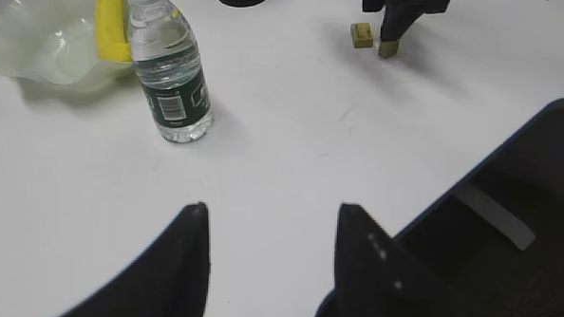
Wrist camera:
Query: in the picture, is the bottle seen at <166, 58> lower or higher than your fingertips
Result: higher
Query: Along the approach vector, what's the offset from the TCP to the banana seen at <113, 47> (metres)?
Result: roughly 0.404 meters
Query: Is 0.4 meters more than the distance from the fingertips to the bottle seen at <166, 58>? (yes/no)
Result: yes
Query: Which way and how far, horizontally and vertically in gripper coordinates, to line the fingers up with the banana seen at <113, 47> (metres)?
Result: left: 0.166 meters, down: 0.043 meters
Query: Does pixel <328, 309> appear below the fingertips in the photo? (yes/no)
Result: yes
